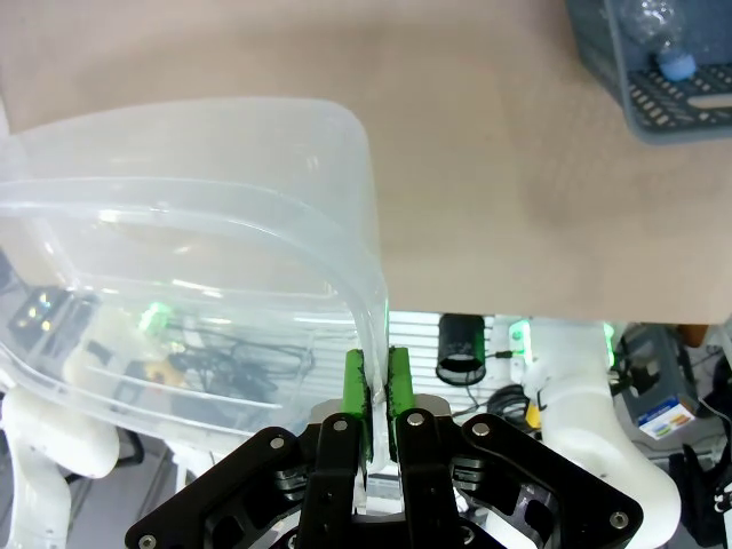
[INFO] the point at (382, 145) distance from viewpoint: 0.356 meters
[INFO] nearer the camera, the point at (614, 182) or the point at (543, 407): The point at (614, 182)
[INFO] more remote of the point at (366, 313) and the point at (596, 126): The point at (596, 126)
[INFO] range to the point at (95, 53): 0.318 meters
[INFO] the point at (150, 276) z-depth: 0.245 meters
